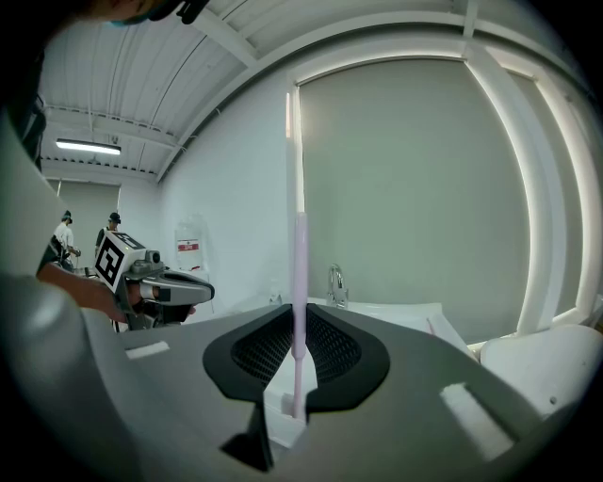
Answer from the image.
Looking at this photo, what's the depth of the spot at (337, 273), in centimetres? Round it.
That's 51cm.

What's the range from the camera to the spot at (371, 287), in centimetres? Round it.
The camera is 71cm from the spot at (371, 287).

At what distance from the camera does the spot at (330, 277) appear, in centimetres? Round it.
That's 61cm.

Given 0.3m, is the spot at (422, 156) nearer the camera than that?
no

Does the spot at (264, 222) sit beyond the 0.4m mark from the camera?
yes

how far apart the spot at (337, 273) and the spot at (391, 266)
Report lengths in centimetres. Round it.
I'd say 37cm.

